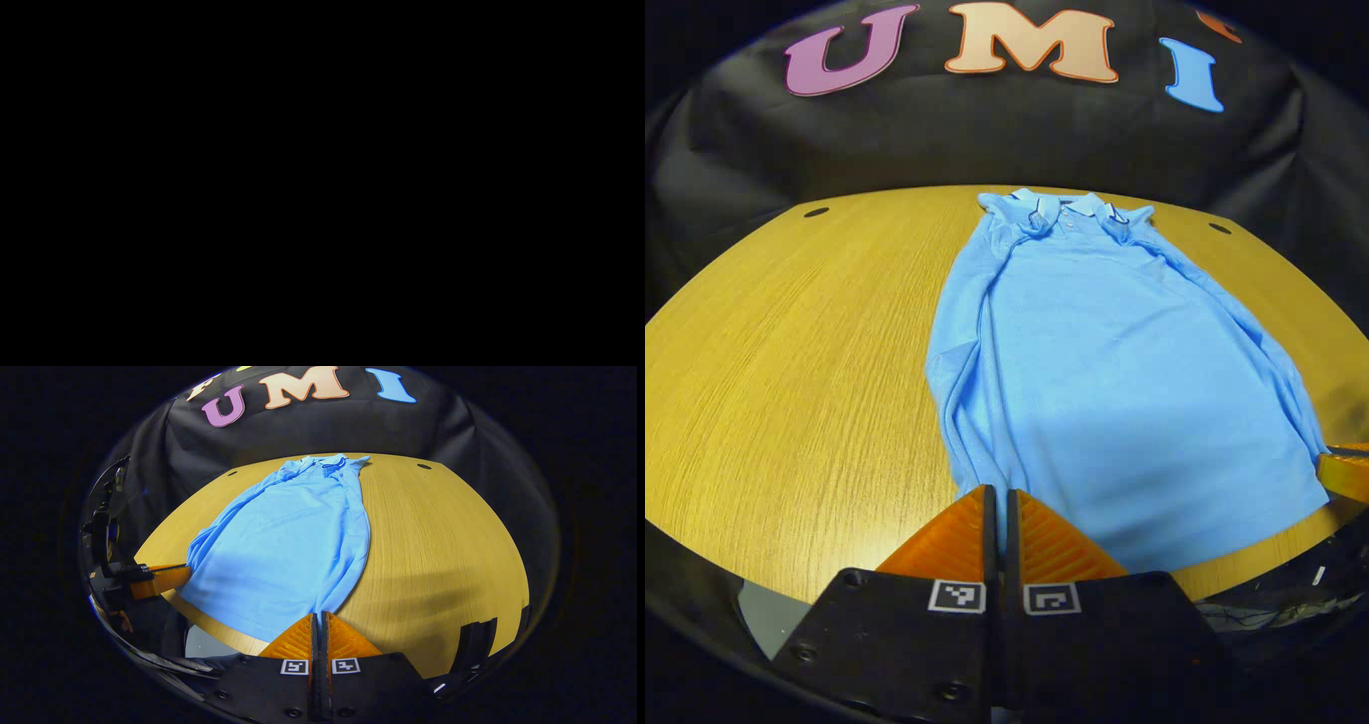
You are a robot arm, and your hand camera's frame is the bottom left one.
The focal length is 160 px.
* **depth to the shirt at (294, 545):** 8.7 inches.
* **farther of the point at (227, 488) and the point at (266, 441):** The point at (266, 441).
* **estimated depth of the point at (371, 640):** 4.7 inches.
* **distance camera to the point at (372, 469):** 15.0 inches.
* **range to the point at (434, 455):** 18.3 inches.
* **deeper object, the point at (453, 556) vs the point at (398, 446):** The point at (398, 446).
